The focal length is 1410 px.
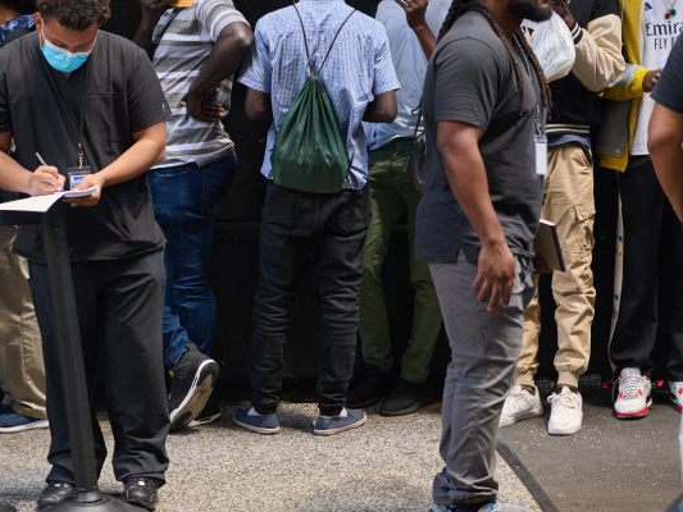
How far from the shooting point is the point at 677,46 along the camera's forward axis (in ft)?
15.2

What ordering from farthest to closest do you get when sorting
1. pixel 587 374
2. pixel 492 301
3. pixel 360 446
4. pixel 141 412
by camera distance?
pixel 587 374 > pixel 360 446 > pixel 141 412 > pixel 492 301

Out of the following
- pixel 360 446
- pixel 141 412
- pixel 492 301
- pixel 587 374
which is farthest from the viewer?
pixel 587 374

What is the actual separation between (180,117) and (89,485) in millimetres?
2148

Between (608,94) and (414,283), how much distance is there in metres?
1.35

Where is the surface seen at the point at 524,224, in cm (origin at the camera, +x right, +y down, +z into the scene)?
(62, -11, 477)

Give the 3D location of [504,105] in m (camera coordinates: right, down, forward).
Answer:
(0.54, -0.50, 4.66)

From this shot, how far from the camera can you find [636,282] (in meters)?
6.95

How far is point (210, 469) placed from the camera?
6.07 m

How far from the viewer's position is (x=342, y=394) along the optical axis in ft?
21.9

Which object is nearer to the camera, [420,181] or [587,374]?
[420,181]

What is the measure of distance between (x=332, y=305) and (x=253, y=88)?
3.57 ft

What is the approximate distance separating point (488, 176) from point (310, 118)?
1880mm

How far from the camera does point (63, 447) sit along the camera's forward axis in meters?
5.42

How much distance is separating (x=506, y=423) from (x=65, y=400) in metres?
2.42

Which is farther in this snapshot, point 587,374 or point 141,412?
point 587,374

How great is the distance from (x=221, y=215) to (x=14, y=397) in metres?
1.37

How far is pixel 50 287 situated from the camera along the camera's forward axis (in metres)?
4.92

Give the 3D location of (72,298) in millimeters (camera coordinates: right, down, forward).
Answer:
(-924, 147, 4915)

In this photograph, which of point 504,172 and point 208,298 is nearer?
point 504,172

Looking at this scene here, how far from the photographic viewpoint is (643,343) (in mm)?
6917

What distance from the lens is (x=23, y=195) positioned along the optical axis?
246 inches

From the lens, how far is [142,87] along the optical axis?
535 cm
